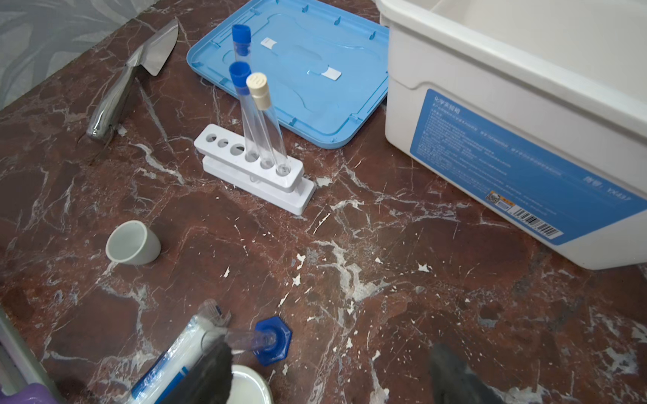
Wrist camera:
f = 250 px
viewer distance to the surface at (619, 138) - 16.1 centimetres
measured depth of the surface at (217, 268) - 30.1 centimetres
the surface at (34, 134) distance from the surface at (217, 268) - 40.1 centimetres
